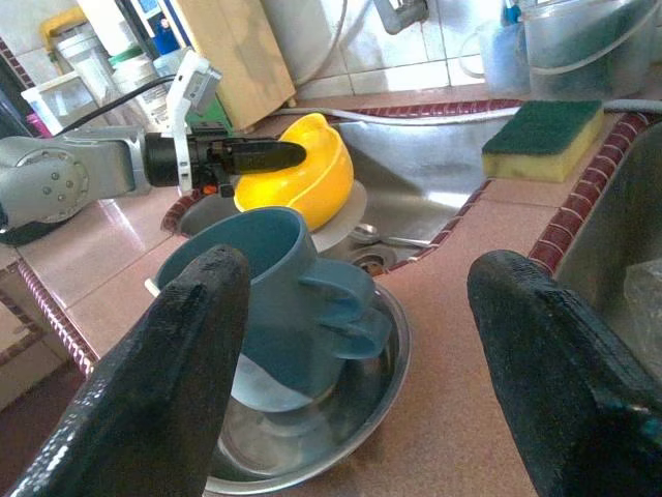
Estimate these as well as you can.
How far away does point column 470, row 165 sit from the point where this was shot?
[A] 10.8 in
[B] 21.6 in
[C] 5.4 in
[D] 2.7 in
B
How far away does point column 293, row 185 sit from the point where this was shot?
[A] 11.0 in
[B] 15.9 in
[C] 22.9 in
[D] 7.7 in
B
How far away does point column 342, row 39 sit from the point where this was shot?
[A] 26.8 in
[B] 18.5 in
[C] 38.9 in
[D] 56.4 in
A
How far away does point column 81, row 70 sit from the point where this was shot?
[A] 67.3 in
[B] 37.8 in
B
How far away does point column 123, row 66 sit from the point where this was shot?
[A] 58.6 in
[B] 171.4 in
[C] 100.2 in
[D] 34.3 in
D
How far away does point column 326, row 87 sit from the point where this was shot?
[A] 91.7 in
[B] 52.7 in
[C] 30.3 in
C
